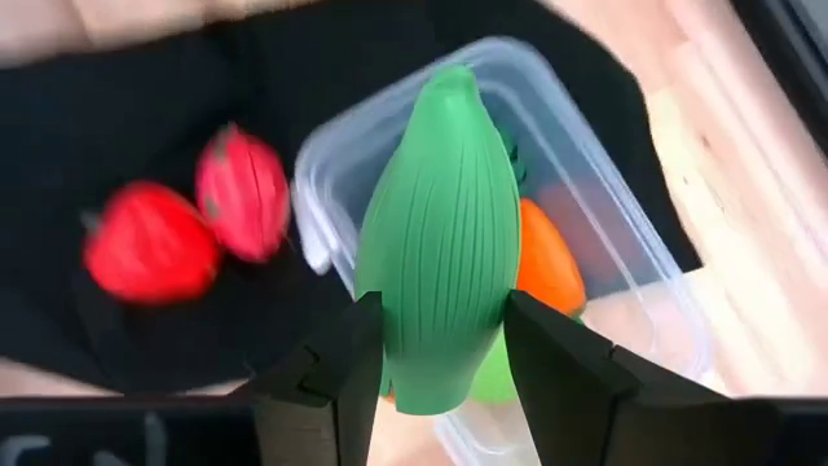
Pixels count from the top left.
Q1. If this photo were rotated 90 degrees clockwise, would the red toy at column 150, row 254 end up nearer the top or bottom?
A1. Top.

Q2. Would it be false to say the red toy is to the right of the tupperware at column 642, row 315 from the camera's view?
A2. Yes.

